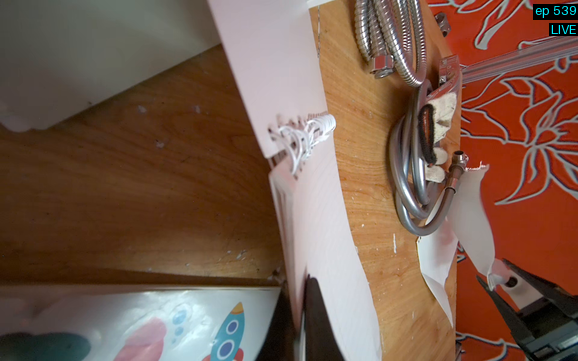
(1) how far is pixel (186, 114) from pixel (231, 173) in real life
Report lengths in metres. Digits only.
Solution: 0.042
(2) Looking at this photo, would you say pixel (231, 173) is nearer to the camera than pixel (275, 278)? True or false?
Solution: True.
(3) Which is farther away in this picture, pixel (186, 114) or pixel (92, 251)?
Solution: pixel (186, 114)
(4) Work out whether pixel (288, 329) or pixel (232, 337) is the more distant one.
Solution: pixel (232, 337)
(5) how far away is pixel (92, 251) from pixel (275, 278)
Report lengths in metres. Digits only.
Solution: 0.110
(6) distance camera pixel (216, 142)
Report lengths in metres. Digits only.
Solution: 0.128
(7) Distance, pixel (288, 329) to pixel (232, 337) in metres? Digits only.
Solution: 0.089
